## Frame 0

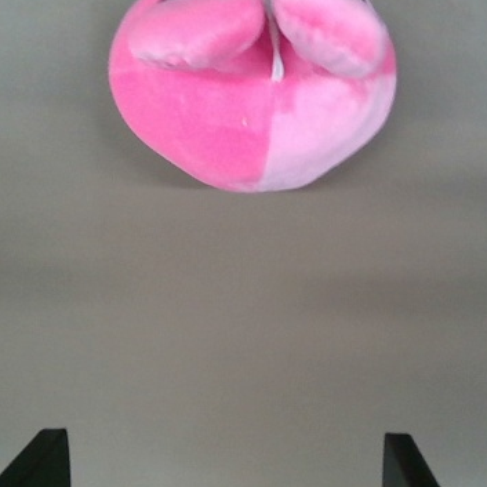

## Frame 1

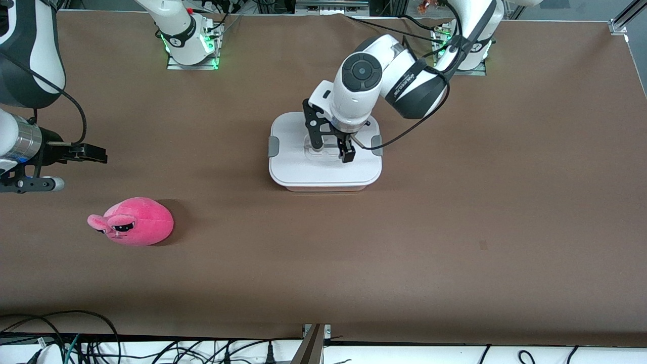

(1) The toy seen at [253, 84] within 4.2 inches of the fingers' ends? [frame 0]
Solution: No
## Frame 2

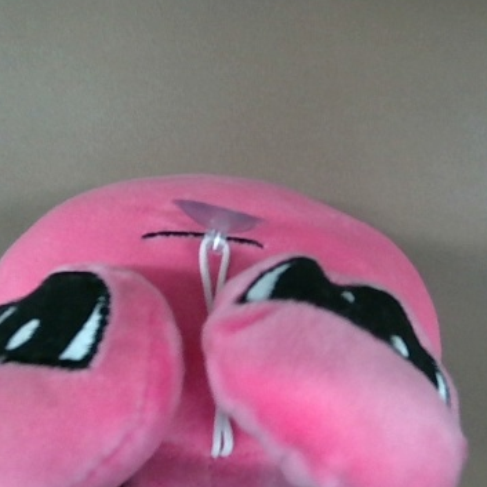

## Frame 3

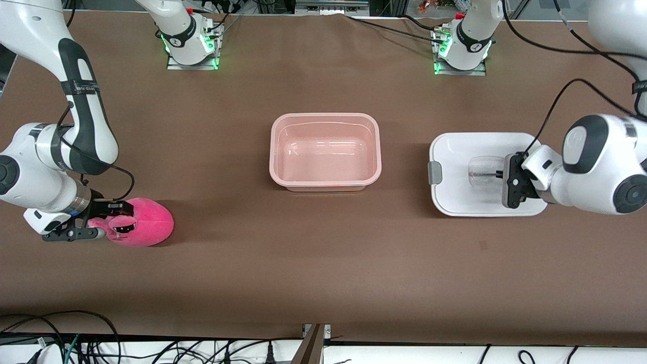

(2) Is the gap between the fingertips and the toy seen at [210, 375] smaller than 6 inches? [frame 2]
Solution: Yes
